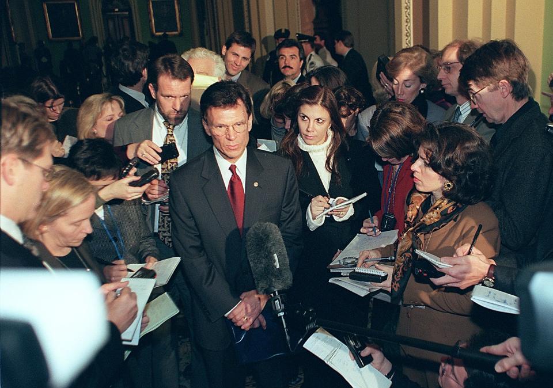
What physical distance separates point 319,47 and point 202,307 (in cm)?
690

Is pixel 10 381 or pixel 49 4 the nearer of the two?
pixel 10 381

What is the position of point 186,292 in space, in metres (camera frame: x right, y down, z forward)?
(-0.54, 0.59, 3.04)

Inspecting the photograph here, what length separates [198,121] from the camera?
332 cm

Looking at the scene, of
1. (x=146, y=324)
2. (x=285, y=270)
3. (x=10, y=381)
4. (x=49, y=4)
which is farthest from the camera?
(x=49, y=4)

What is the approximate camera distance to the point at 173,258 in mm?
2648

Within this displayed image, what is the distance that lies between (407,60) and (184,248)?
7.35 feet

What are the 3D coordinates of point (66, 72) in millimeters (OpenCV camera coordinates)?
(-5535, -3211, 13414)

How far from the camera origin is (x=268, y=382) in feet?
8.67

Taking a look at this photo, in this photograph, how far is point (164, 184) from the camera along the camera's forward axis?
9.73 feet

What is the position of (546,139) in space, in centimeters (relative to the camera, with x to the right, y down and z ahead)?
(124, -25, 233)

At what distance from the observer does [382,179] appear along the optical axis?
3422mm

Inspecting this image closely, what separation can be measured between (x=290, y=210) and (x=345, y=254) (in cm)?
37

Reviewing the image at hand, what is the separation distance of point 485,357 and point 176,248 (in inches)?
61.2

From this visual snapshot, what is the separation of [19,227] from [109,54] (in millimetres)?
14410

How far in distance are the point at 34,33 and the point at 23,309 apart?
59.2 ft

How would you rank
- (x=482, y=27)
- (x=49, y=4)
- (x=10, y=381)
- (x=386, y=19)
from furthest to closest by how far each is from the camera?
(x=49, y=4), (x=386, y=19), (x=482, y=27), (x=10, y=381)

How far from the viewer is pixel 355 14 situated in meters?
8.02

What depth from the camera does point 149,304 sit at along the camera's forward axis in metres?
2.47

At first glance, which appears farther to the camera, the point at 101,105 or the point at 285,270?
the point at 101,105

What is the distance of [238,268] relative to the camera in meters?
2.58

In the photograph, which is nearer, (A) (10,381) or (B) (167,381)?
(A) (10,381)

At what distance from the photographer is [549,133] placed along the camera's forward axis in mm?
2350
